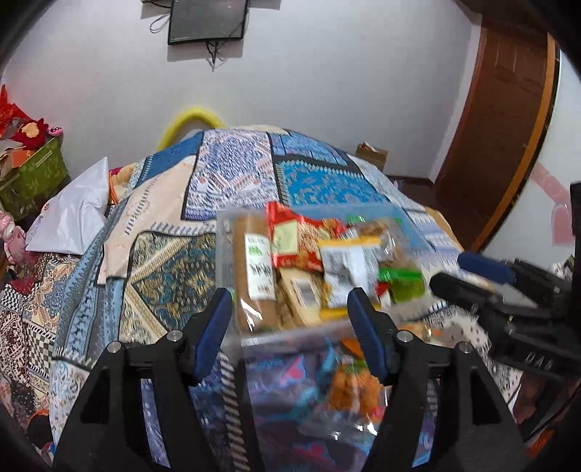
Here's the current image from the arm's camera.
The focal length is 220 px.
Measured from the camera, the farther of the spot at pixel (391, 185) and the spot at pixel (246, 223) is the spot at pixel (391, 185).
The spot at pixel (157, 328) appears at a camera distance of 8.5 inches.
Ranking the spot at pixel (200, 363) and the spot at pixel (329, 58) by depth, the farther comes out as the spot at pixel (329, 58).
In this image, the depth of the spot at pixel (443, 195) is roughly 70.7 inches.
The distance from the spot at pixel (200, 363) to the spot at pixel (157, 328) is 8.2 inches.
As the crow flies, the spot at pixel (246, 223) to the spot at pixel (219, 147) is 12.5 inches.
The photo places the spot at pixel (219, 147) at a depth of 17.7 inches.
